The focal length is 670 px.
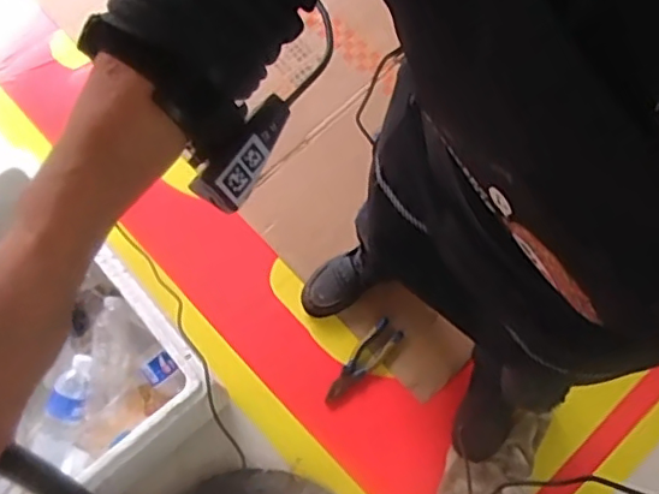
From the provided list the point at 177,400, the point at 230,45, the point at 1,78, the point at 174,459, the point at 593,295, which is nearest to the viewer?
the point at 593,295

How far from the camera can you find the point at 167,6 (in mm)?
315

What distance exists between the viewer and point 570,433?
134.6cm

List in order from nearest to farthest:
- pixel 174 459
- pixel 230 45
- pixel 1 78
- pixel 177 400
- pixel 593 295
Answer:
1. pixel 593 295
2. pixel 230 45
3. pixel 177 400
4. pixel 174 459
5. pixel 1 78

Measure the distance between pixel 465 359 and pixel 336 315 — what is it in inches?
10.74

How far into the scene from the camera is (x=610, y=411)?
133.6cm

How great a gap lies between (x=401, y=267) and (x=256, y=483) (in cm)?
62.2

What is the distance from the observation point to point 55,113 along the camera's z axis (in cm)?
166.3

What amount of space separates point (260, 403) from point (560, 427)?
1.975 feet

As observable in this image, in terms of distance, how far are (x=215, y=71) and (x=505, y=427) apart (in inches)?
43.69

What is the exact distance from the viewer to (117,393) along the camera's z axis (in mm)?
1263

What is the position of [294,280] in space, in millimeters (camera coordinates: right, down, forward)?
(-74, 70, 1404)

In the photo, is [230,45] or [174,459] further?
[174,459]

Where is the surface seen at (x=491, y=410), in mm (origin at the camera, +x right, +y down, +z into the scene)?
(310, 313, 1293)

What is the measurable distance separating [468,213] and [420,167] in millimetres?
76

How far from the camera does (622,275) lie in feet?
0.944

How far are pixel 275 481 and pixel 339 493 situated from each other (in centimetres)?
12.0

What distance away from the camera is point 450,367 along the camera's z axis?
4.350 feet

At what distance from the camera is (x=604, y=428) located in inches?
52.45

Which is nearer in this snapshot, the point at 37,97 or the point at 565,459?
the point at 565,459

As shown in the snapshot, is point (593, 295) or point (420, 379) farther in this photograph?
point (420, 379)

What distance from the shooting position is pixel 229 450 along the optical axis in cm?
128.1

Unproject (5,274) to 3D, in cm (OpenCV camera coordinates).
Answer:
(-15.3, 1.3, 31.8)
